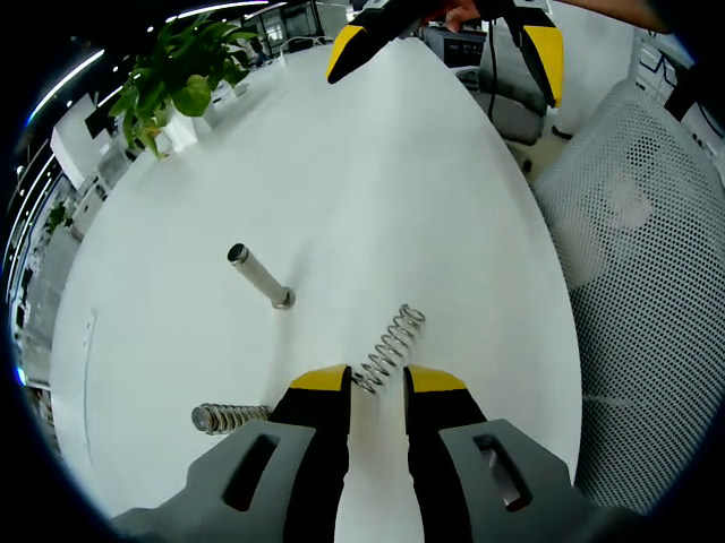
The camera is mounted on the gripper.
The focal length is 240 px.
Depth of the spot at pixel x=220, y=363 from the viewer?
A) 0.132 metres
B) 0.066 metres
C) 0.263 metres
A

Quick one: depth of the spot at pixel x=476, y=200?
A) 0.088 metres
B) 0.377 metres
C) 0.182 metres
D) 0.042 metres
C

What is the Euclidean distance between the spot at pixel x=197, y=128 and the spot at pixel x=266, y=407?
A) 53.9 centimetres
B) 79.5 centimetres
A

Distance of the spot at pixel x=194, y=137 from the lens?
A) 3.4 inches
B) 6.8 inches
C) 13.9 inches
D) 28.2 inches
C

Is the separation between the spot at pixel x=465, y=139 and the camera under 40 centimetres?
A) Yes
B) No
A

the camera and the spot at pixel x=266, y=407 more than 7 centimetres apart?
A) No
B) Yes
B

